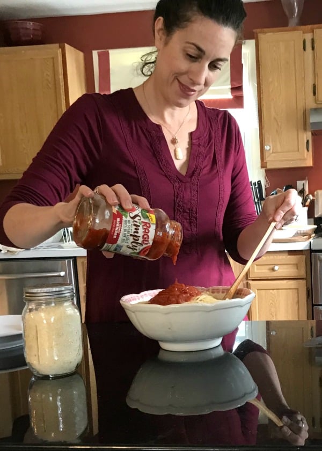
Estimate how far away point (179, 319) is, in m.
0.810
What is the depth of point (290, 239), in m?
2.570
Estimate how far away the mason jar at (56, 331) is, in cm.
75.8
